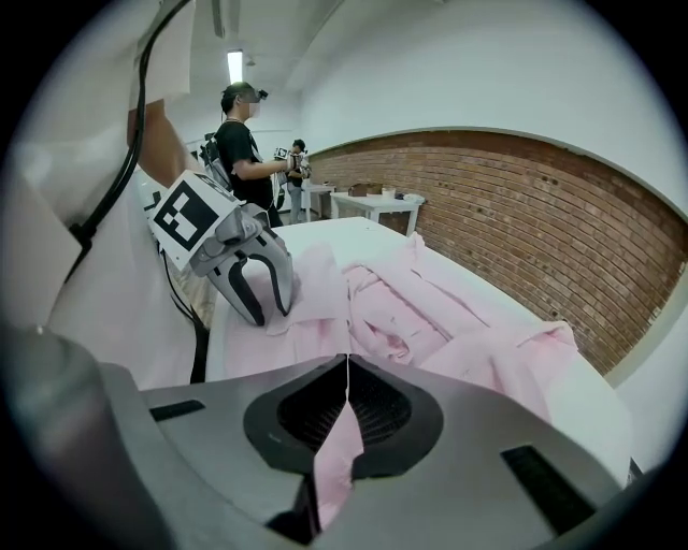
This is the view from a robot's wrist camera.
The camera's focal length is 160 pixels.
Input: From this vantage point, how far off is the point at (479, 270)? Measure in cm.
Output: 110.3 cm or so.
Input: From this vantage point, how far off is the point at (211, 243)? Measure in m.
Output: Roughly 0.146 m.
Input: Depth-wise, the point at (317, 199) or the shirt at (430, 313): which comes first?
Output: Going with the shirt at (430, 313).
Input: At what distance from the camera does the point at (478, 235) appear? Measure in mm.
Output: 1043 mm.
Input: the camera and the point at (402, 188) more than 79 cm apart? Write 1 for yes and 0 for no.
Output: 1
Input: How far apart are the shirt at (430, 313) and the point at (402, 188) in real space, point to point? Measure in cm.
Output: It's about 169.0 cm.
